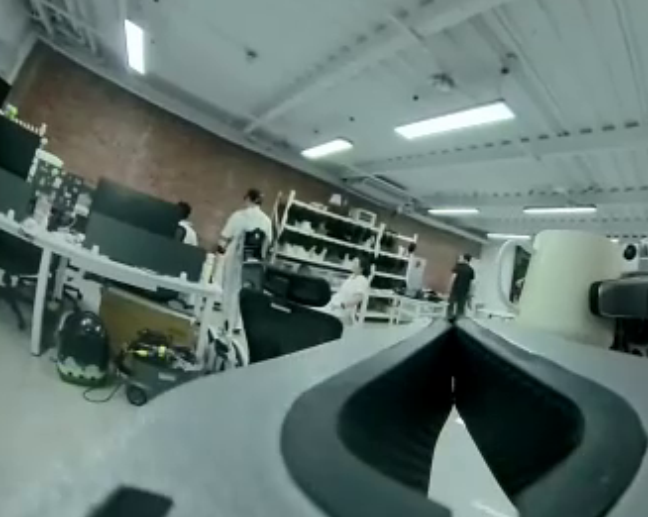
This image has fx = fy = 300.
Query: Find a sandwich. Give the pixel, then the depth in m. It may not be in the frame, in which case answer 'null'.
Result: null
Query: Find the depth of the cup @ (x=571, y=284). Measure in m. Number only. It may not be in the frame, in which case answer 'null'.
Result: 0.18
